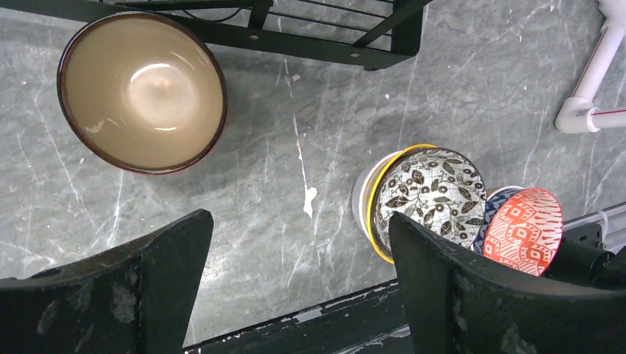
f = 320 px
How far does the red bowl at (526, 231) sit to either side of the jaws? Seen from the wrist camera, the red bowl at (526, 231) is offset from the fingertips by 10.7 inches right.
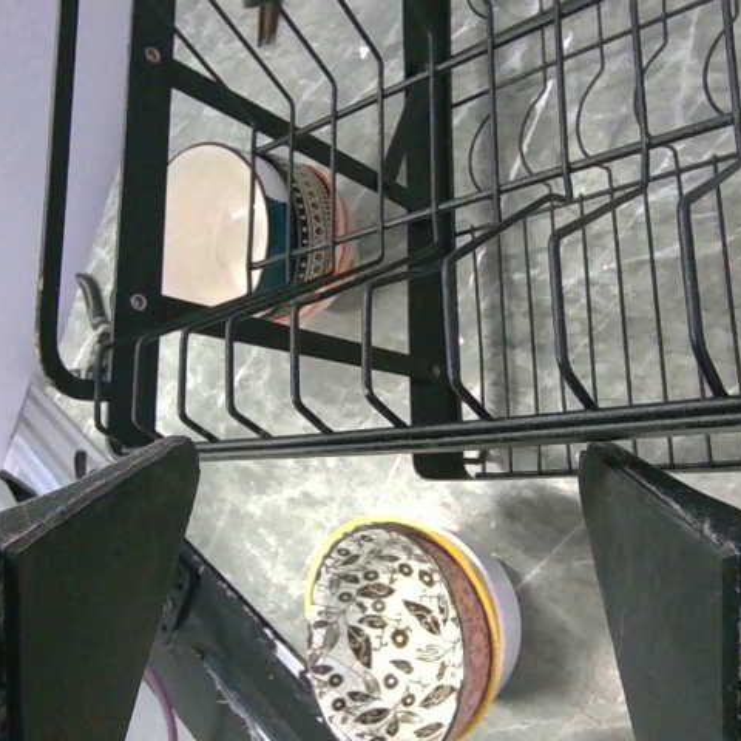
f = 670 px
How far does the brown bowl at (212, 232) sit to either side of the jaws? Seen from the wrist camera, the brown bowl at (212, 232) is offset from the fingertips by 4.8 inches left.
